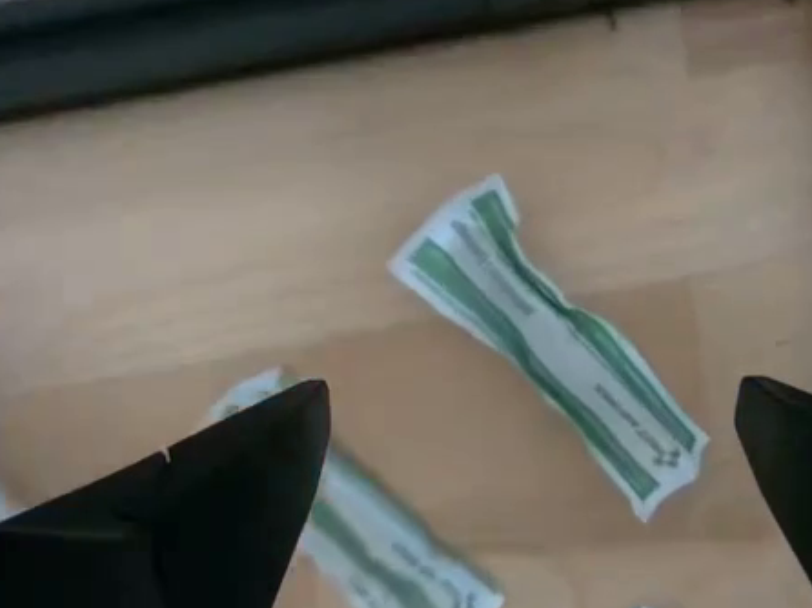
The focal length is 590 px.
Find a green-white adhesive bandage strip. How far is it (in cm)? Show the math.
Pixel: (461, 263)
Endpoints: (434, 213), (697, 476)
Size in the image = sqrt((697 - 434)^2 + (476 - 213)^2) = 372 px
Actual size: about 9.1 cm
Distance = focal length * actual size / size in the image = 590 * 9.1 / 372 = 14.4 cm
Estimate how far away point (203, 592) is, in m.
0.067
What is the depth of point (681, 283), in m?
0.140
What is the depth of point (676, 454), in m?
0.145
